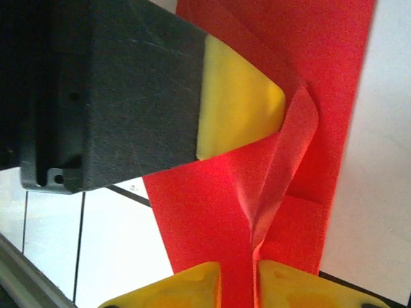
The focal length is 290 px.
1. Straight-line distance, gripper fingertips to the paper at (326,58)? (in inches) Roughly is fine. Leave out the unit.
3
